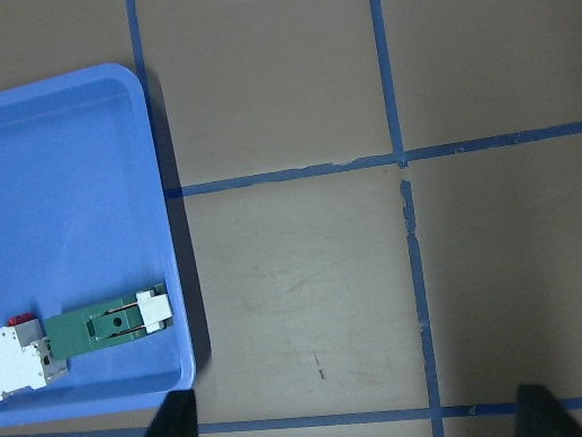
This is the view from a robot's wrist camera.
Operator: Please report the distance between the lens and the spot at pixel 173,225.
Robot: It's 517 mm away.
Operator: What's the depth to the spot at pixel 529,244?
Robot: About 461 mm.
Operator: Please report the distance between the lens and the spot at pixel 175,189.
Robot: Close to 515 mm.
